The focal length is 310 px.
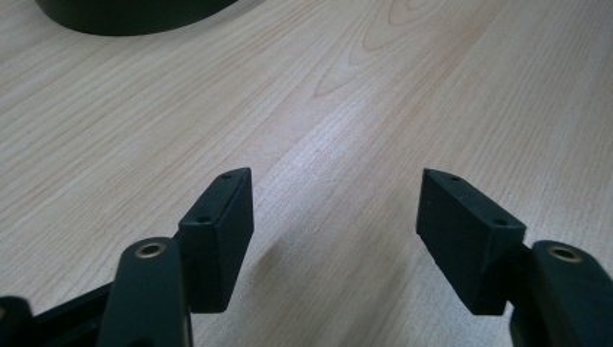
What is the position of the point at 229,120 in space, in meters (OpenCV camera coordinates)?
(-0.037, -0.026, 0.151)

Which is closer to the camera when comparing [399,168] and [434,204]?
[434,204]

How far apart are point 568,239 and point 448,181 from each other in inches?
2.89

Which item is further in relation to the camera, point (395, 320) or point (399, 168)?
point (399, 168)

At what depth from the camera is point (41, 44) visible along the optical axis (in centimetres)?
18.1

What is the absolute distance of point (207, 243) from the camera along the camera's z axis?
0.226ft

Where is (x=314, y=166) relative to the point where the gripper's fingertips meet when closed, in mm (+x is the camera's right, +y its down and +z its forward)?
(-6, -10, 23)

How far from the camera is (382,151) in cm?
14.1

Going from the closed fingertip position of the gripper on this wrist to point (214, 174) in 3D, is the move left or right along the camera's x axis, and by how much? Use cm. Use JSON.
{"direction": "left", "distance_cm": 4.9}

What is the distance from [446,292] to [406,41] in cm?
14.0

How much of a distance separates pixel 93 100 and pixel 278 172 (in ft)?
0.346

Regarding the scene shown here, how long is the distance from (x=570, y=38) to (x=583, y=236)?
0.130m

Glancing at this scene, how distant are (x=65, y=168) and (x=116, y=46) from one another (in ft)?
0.275

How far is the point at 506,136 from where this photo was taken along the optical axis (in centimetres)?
14.6

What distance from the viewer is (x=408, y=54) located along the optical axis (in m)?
0.176

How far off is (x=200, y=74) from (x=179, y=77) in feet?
0.035

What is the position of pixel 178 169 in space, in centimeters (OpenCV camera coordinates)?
(-5.6, -0.2, 13.6)

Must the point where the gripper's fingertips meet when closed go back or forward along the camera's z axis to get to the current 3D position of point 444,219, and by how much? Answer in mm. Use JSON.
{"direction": "back", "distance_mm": 30}

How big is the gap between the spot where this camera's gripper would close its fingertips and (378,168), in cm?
3.3

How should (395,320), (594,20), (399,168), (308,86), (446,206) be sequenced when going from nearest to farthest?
(446,206)
(395,320)
(399,168)
(308,86)
(594,20)

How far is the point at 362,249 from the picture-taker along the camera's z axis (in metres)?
0.118

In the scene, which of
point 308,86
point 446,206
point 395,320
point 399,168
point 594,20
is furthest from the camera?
point 594,20

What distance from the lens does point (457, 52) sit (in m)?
0.176

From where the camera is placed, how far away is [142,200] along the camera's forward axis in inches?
5.05

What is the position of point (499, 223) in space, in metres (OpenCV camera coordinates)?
(0.043, 0.011, 0.069)

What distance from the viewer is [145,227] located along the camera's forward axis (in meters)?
0.122

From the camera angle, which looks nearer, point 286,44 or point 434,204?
point 434,204
